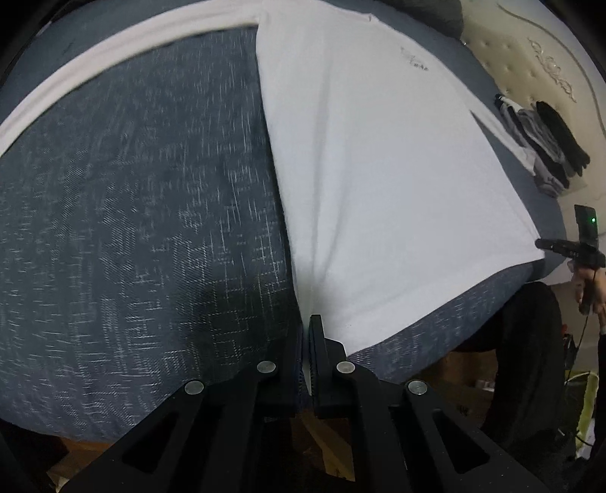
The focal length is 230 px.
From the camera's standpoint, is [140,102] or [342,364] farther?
[140,102]

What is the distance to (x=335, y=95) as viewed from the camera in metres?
0.218

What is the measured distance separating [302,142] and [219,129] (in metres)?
0.073

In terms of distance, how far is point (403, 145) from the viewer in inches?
8.89

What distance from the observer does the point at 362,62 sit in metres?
0.261

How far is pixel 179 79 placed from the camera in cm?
16.0

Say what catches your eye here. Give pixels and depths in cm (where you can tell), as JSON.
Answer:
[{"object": "white long-sleeved shirt", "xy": [379, 159], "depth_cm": 20.8}, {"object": "cream headboard", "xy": [530, 56]}, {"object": "dark blue bed", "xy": [133, 227], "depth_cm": 12.8}]

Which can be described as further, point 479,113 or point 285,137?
point 479,113

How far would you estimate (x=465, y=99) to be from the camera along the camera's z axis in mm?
373

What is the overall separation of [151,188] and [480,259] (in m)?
0.343

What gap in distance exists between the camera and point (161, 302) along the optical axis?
0.125 m

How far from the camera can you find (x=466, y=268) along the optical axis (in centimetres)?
21.5

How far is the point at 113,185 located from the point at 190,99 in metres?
0.105

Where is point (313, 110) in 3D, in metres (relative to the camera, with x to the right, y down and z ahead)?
(0.009, -0.148, 0.201)

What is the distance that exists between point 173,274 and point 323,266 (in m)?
0.102

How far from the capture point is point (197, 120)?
158 mm

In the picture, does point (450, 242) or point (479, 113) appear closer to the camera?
point (450, 242)

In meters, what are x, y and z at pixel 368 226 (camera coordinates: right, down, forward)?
(0.053, -0.027, 0.187)
